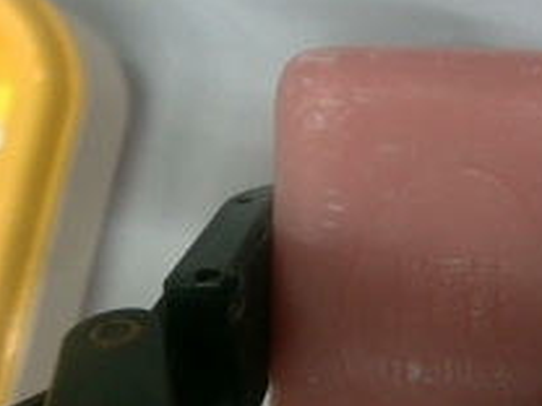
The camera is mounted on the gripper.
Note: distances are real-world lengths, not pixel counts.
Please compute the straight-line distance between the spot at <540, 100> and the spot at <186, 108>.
Just about 90 mm.
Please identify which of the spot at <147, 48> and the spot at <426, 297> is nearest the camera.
The spot at <426, 297> is in front.
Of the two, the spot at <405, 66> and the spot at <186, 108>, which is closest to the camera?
The spot at <405, 66> sits closer.
